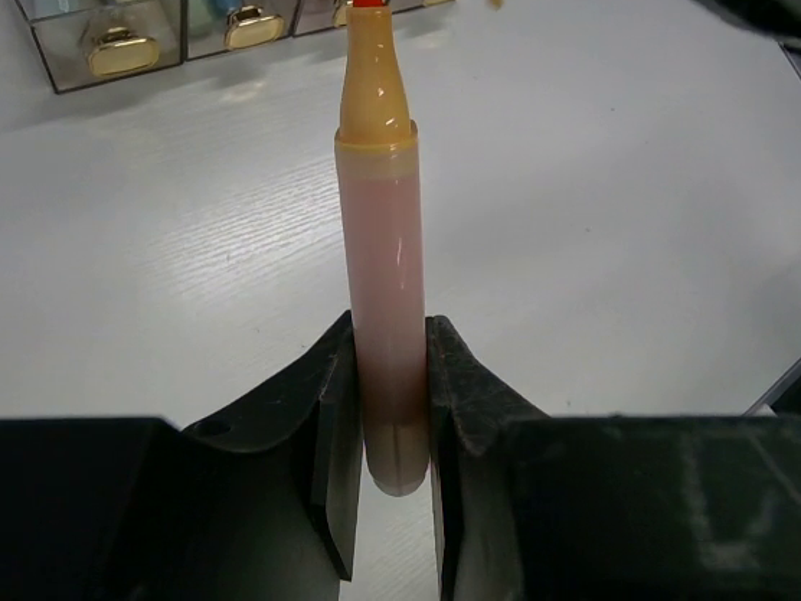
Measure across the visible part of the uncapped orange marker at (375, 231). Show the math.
Actual span ≈ 1.4 cm
Opposite edges: (345, 233), (421, 229)
Span in the image = sqrt((421 - 345)^2 + (233 - 229)^2) = 76 px
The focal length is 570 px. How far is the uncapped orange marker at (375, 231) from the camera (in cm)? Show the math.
Depth = focal length * actual span / span in the image = 570 * 1.4 / 76 = 10.5 cm
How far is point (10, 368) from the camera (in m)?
0.28
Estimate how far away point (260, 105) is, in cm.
37.5
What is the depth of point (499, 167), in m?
0.44
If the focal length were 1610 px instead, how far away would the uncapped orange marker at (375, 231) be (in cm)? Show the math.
Depth = focal length * actual span / span in the image = 1610 * 1.4 / 76 = 29.7 cm
